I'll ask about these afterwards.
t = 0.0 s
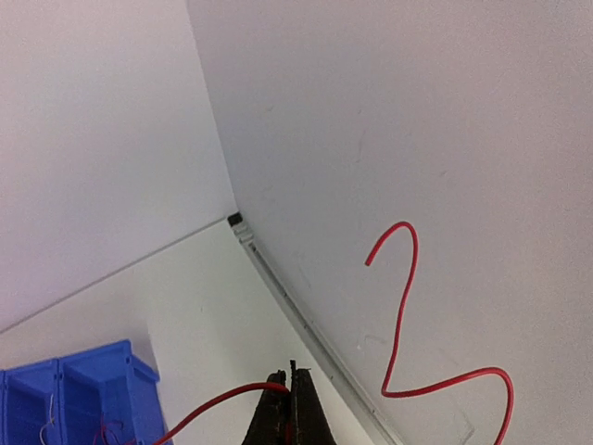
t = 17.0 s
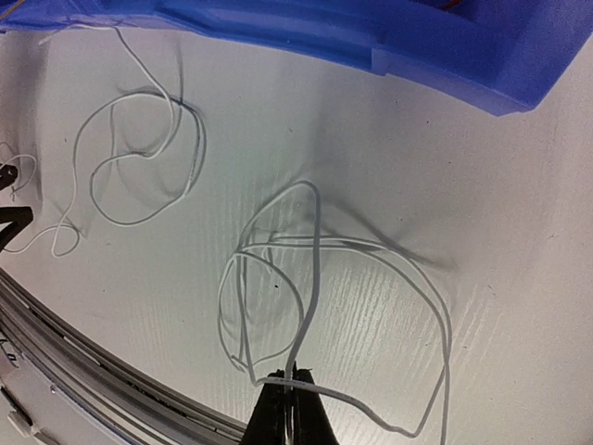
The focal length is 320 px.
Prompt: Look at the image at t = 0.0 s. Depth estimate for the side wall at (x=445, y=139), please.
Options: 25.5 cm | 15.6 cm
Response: 15.6 cm

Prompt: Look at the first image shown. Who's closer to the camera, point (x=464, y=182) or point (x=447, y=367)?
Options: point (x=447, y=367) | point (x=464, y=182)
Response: point (x=464, y=182)

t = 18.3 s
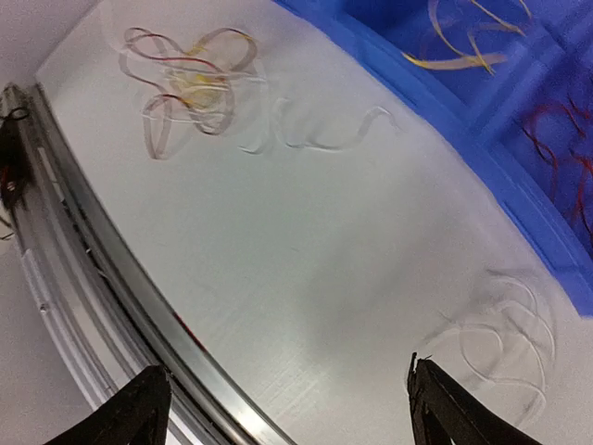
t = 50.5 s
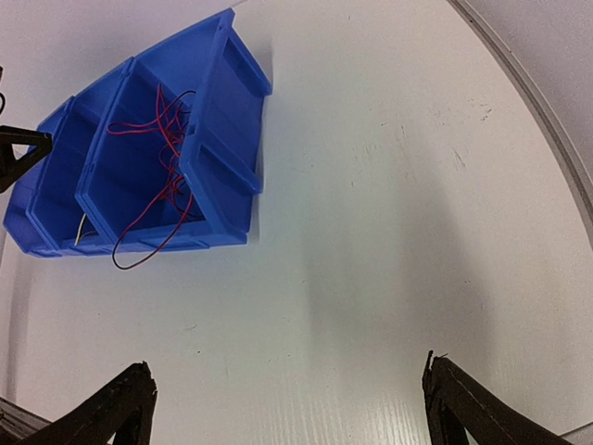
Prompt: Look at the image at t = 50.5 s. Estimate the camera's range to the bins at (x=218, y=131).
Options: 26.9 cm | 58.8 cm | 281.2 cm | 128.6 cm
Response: 26.9 cm

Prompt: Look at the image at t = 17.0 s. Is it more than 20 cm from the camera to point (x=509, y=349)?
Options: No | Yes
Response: No

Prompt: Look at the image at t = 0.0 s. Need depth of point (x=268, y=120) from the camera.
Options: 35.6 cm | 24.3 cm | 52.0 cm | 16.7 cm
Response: 35.6 cm

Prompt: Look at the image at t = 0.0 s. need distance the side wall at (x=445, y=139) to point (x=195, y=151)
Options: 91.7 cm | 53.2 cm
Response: 53.2 cm

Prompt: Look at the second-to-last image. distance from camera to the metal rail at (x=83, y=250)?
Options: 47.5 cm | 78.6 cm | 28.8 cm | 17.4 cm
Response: 28.8 cm

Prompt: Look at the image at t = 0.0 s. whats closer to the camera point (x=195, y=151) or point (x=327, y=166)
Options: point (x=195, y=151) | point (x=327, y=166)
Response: point (x=327, y=166)

